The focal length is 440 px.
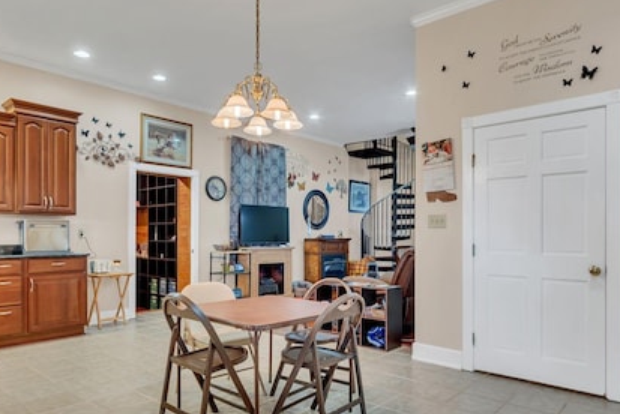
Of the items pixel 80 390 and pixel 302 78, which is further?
pixel 302 78

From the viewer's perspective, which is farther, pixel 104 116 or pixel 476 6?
pixel 104 116

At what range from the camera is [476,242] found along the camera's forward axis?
12.0ft

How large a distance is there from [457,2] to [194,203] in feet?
14.6

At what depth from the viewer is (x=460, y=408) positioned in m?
2.89

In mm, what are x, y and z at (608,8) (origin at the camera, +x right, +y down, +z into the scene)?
(2077, -1372, 3155)

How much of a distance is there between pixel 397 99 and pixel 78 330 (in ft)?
16.7

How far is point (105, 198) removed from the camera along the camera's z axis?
574 cm

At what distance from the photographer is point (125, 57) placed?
5.05 metres

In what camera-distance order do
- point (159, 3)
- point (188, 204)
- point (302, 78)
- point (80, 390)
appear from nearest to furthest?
point (80, 390) < point (159, 3) < point (302, 78) < point (188, 204)

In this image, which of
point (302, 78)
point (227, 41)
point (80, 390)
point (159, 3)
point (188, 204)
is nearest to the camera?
point (80, 390)

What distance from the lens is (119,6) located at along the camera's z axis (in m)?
3.97

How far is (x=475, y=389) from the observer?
3241mm

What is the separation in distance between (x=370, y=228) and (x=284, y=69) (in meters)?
4.50

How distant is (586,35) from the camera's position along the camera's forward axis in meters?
3.23

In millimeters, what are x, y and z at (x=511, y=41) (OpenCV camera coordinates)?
(1584, -1293, 3562)

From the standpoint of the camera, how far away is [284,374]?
11.9 ft

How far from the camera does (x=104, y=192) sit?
573cm

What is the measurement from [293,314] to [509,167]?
2.13 metres

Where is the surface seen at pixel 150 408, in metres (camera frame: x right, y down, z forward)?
(-1.06, 1.36, 2.91)

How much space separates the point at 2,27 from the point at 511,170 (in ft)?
15.7

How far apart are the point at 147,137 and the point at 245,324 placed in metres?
4.63

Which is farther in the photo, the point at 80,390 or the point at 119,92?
the point at 119,92
